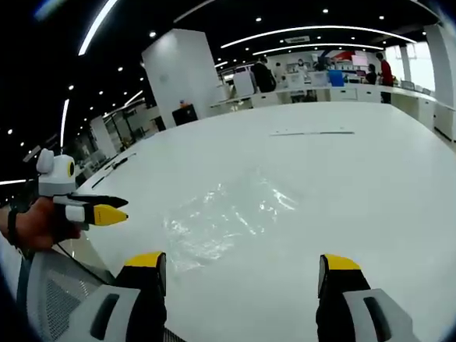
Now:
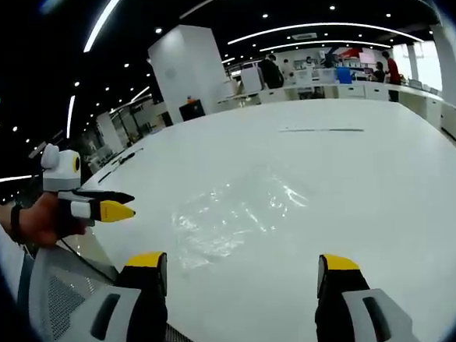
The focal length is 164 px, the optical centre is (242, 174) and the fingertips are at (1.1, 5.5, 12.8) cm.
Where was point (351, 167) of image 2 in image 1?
[341, 170]
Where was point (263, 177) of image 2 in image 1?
[254, 181]
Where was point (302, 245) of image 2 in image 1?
[295, 248]
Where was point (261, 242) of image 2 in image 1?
[253, 245]
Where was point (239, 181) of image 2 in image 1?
[231, 186]
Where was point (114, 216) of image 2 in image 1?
[107, 220]
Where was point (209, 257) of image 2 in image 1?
[200, 260]
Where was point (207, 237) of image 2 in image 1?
[199, 240]
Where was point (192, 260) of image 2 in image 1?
[184, 263]
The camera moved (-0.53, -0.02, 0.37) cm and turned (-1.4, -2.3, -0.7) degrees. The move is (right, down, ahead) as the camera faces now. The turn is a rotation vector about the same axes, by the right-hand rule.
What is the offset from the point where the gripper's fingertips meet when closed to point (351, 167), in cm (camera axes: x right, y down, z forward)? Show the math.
In image 1: (341, 170)
Lens distortion: too large to triangulate
Depth by eye ~ 27.8 cm
Right of the camera ~ 22.0 cm
Down from the camera ~ -1.4 cm
From the fingertips = (right, down, depth) - fingertips = (22.0, -1.4, 27.8) - (1.1, 5.5, 12.8) = (20.9, -6.9, 15.0) cm
Between the fingers? no
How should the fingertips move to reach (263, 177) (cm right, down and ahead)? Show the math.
In image 1: (254, 181)
Lens distortion: small
With the camera's turn undone = (254, 181) rotated by (1.4, 2.3, 0.7) degrees = (261, 177)
Disparity in x = 261 - 263 = -2 px, too small to triangulate
Depth by eye ~ 33.6 cm
Right of the camera ~ 4.5 cm
Down from the camera ~ 0.5 cm
From the fingertips = (right, down, depth) - fingertips = (4.5, 0.5, 33.6) - (1.1, 5.5, 12.8) = (3.4, -5.0, 20.8) cm
Between the fingers? no
